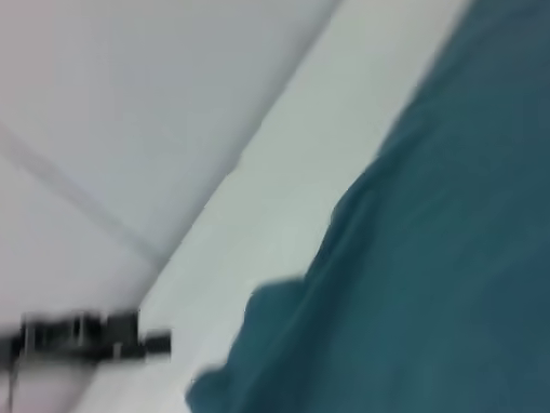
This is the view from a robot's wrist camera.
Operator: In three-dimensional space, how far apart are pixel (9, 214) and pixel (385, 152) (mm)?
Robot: 444 mm
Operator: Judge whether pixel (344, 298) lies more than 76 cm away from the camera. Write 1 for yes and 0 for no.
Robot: 0
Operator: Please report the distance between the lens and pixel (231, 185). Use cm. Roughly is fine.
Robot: 85 cm
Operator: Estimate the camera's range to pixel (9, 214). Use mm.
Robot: 764 mm
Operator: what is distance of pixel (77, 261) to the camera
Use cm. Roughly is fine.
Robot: 80 cm
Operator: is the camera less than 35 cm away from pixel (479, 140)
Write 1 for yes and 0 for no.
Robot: 0
